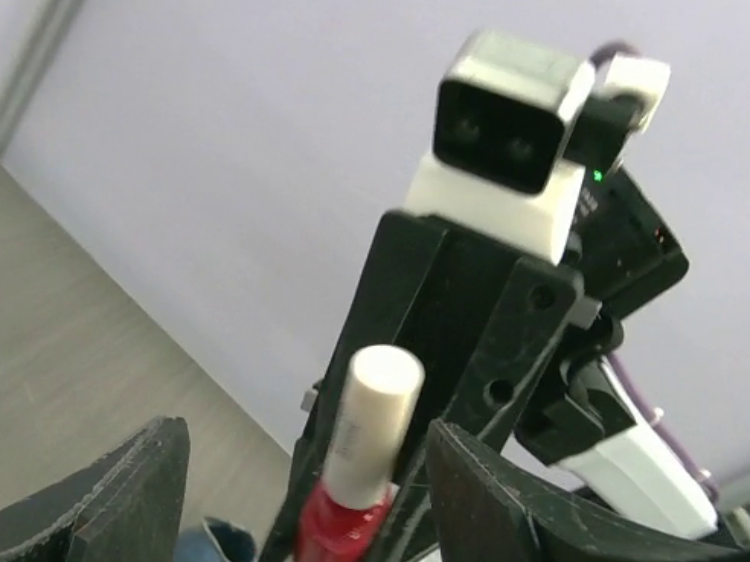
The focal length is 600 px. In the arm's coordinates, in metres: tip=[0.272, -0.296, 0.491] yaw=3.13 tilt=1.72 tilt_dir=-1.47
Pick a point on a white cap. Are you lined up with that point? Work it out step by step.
White cap: at (384, 379)
Where the gripper would land if lowered straight down: (306, 426)
Gap right in the image: about -0.002 m
Gap up in the image: about -0.010 m, ignoring height (the point only appears above the landing spot because of the viewpoint)
Image right, in the arm's axes = (cos(yaw), sin(yaw)) = (cos(3.13), sin(3.13)) = (-1.000, 0.012)
Image up, in the arm's axes = (-sin(yaw), cos(yaw)) = (-0.012, -1.000)
Move = gap right * image right + gap up * image up = -0.002 * (-1.000, 0.012) + (-0.010) * (-0.012, -1.000) = (0.002, 0.010) m
Target = tip + move = (0.272, -0.296) + (0.002, 0.010) = (0.274, -0.286) m
Distance to move = sqrt(0.002^2 + 0.010^2) = 0.010 m
Lined up (within 0.02 m)? 0.010 < 0.02, so yes
